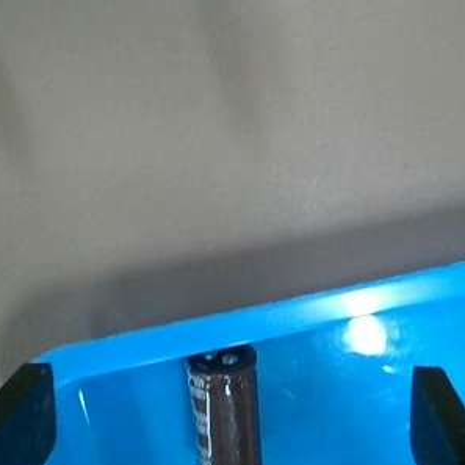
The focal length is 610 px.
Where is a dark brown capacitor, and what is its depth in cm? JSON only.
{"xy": [223, 374], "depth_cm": 24.2}
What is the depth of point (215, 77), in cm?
24.5
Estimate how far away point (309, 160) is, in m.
0.256
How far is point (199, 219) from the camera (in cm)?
25.7
